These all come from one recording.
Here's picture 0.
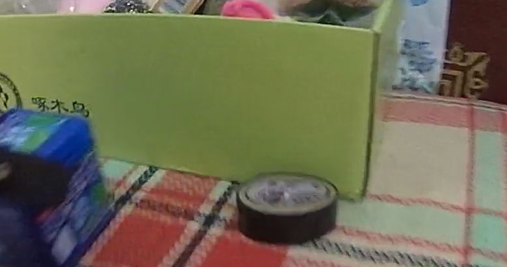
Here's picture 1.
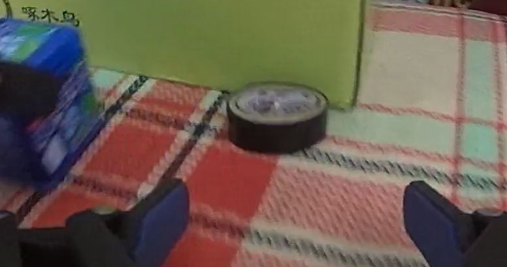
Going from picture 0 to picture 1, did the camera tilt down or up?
down

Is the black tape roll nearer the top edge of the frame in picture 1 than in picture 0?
yes

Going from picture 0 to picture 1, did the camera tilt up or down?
down

